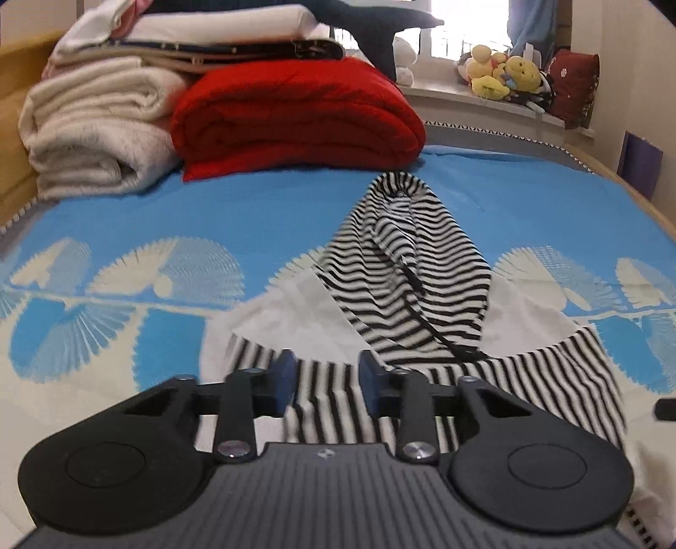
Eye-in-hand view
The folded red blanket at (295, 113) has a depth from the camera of 0.572 meters.
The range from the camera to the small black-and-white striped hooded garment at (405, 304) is 0.343 meters.
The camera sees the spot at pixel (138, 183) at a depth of 0.616 meters.
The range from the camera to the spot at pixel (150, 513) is 0.037 meters.
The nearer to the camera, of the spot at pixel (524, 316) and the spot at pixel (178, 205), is the spot at pixel (524, 316).
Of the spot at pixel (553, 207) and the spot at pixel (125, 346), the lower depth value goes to the spot at pixel (125, 346).
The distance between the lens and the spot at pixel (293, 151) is 0.649 meters.
